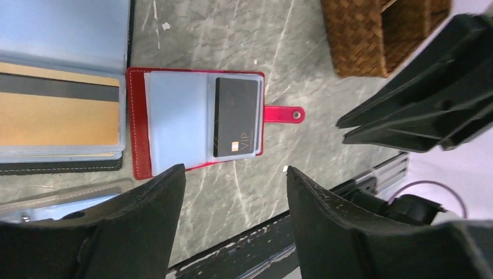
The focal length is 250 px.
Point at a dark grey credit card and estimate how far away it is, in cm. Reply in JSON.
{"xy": [236, 91], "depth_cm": 27.6}
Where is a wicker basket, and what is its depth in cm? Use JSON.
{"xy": [379, 29], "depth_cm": 31.3}
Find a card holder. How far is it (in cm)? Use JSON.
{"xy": [290, 114], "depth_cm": 34.0}
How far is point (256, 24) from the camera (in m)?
0.29
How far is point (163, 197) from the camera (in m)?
0.11
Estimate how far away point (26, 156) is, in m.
0.17
